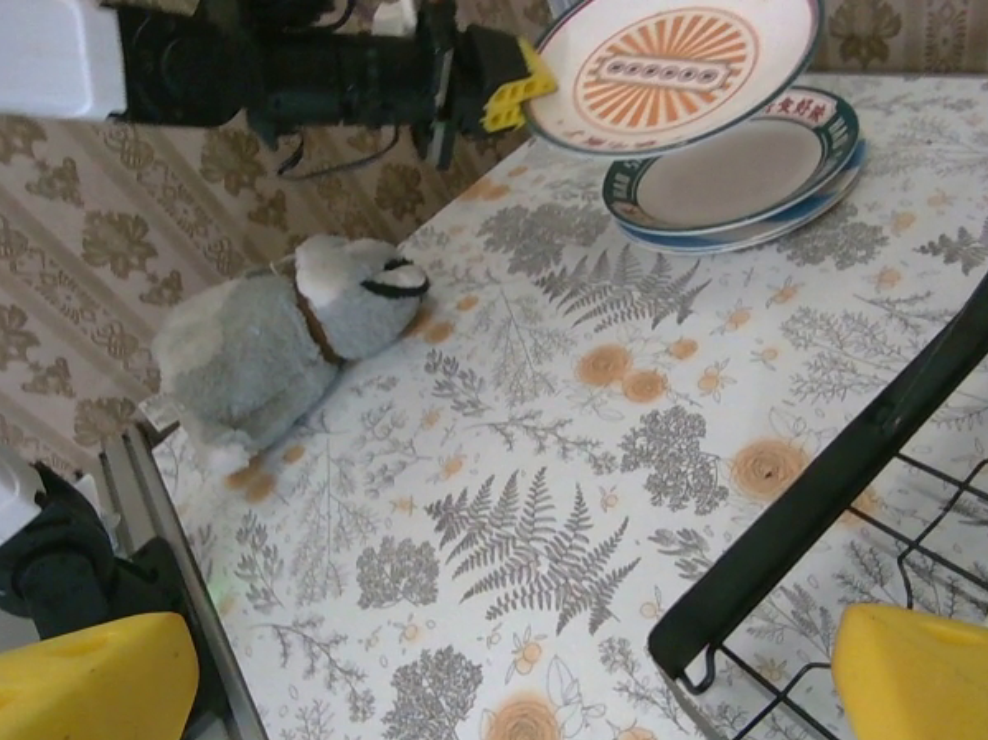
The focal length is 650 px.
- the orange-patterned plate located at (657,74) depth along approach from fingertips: 422 mm
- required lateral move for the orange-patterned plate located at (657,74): right
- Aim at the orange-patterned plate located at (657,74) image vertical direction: up
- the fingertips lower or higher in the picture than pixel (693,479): lower
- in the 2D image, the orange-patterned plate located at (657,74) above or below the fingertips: above
